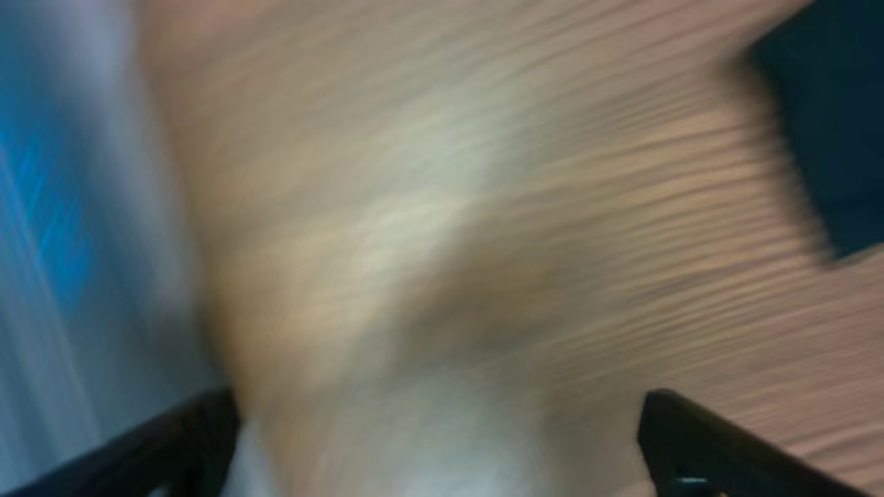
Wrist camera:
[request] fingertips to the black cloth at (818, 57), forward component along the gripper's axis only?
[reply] The forward offset of the black cloth at (818, 57) from the gripper's fingertips along the gripper's axis is 157 mm.
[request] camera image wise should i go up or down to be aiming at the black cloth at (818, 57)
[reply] In the gripper's camera frame, the direction toward the black cloth at (818, 57) is up.
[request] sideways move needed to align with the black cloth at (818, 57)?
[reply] The off-center distance of the black cloth at (818, 57) from the gripper centerline is 178 mm to the right.
